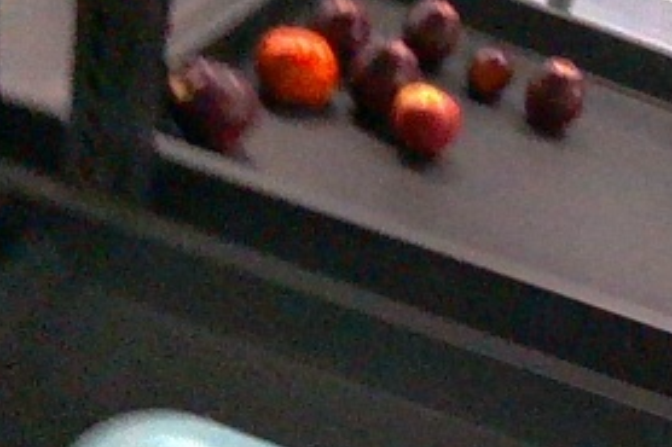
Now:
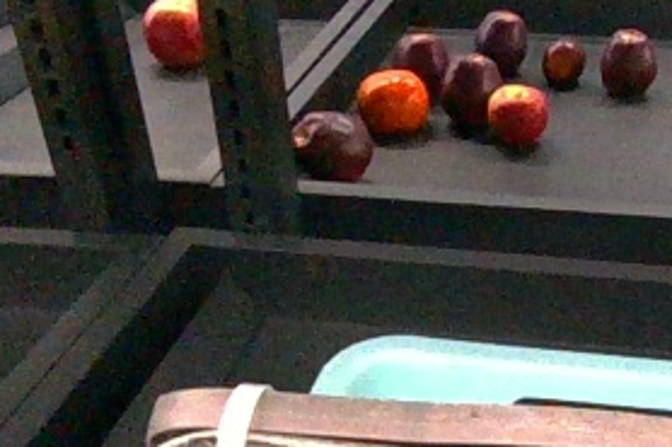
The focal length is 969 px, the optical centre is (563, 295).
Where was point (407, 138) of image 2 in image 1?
[301, 112]
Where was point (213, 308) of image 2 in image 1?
[13, 266]
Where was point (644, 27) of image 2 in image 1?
[580, 60]
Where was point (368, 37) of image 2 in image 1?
out of view
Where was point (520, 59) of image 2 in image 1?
[446, 55]
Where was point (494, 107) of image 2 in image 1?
[401, 105]
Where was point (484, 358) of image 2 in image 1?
out of view
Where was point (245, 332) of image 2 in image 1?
[44, 301]
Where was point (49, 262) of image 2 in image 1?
out of view
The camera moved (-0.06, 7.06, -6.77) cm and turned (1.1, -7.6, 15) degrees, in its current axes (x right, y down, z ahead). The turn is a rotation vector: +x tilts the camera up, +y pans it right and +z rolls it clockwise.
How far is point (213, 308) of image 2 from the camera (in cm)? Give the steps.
Match in image 1: (13, 266)
Lens distortion: small
With the camera's turn undone = (13, 266) rotated by (-1.1, 7.6, -15) degrees = (183, 404)
Shift in y = 404 − 308 = 96 px
Pixels from centre = 404 − 295 = 109 px
Depth = (focal length × move down − pixels from centre × move ahead) / shift = (969 × 7.06 − 109 × (-6.77)) / 96 = (6841.14 − (-737.93)) / 96 = 7579.07 / 96 = 78.9 cm
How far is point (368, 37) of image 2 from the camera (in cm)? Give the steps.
Match in image 1: out of view, so can't triangulate
Estimated depth ≈ 134.9 cm
